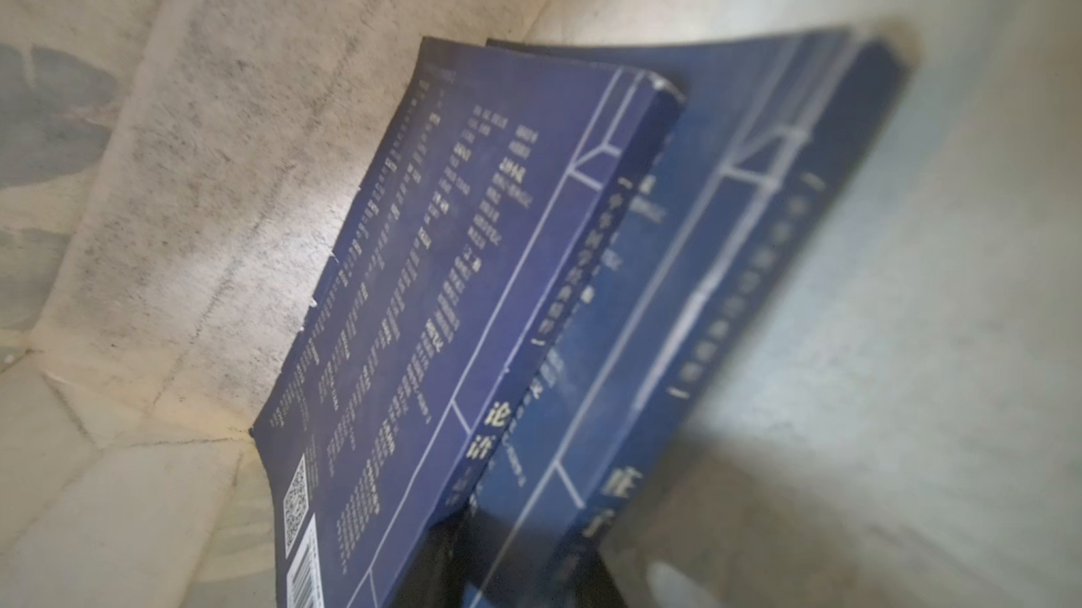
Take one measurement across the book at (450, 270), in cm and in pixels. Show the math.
True span ≈ 15.9 cm
Endpoints: (278, 605), (559, 60)
Span in pixels = sqrt((559 - 278)^2 + (605 - 60)^2) = 613 px
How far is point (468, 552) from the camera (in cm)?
9.0
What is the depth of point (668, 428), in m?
0.07
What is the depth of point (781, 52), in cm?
6.2
